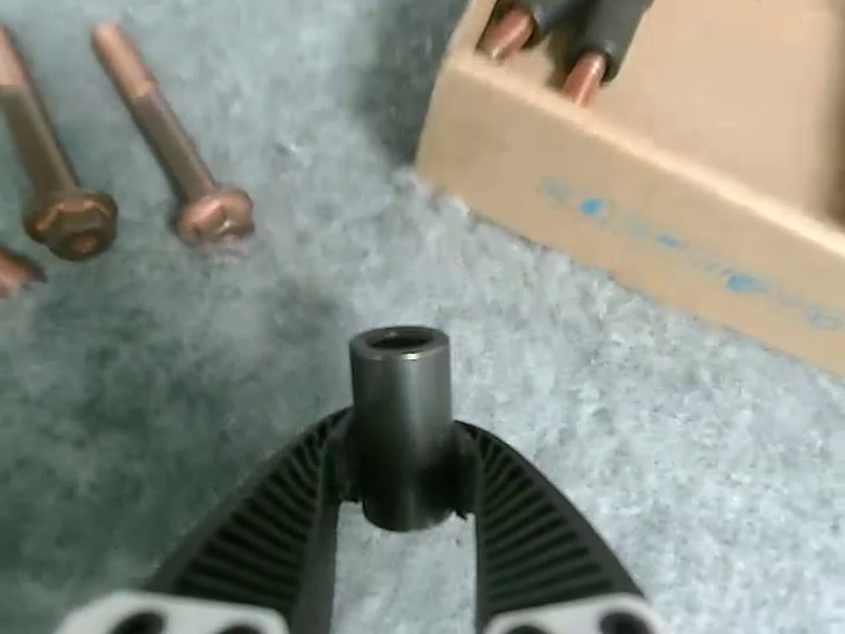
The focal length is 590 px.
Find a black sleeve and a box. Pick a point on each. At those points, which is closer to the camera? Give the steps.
Black sleeve: pixel (399, 377), depth ≈ 10.8 cm
Box: pixel (634, 213), depth ≈ 14.6 cm
Depths: 10.8 < 14.6
Closer: black sleeve
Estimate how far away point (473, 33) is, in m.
0.135
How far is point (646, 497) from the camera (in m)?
0.158
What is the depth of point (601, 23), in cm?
18.5
